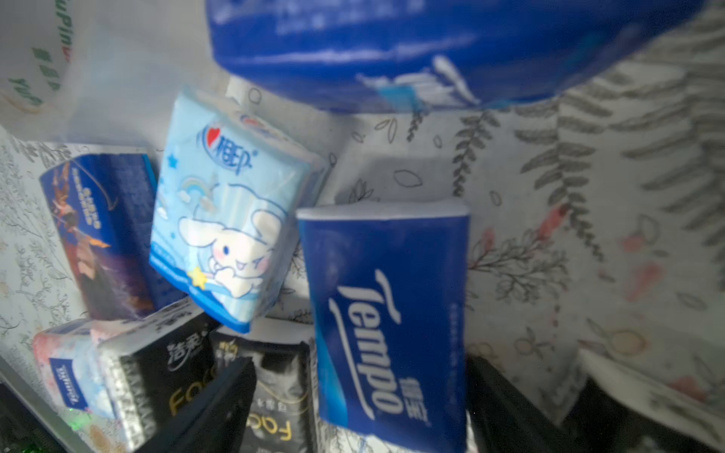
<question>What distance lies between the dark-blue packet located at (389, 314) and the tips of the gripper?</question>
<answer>Roughly 1.5 in.</answer>
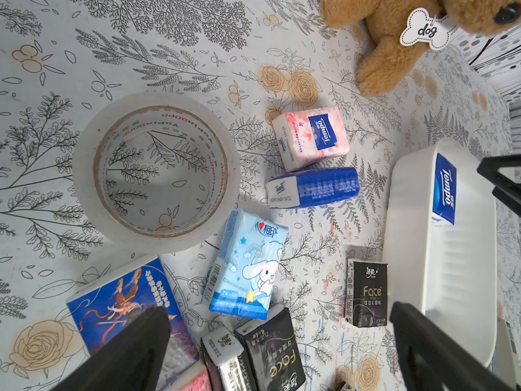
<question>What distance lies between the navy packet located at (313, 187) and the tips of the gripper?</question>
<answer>Roughly 4.8 in.</answer>
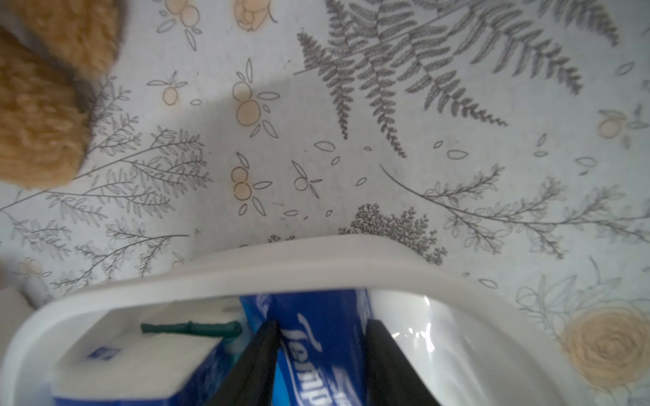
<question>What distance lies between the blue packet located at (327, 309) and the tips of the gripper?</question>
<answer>Roughly 1.0 in.</answer>
